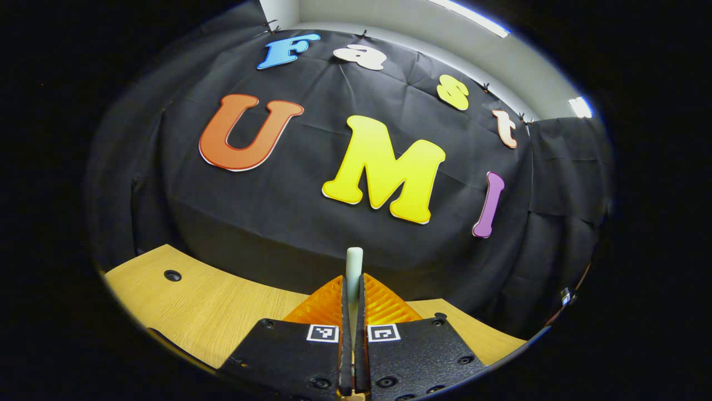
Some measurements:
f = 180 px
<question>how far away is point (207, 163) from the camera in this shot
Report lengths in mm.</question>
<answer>359 mm</answer>
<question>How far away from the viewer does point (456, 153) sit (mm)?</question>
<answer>545 mm</answer>
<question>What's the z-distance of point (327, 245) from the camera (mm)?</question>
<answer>456 mm</answer>
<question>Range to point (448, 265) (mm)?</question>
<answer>576 mm</answer>
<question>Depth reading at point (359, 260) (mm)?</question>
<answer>138 mm</answer>
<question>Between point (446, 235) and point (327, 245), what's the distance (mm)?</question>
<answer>406 mm</answer>
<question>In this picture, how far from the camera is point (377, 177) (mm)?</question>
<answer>487 mm</answer>
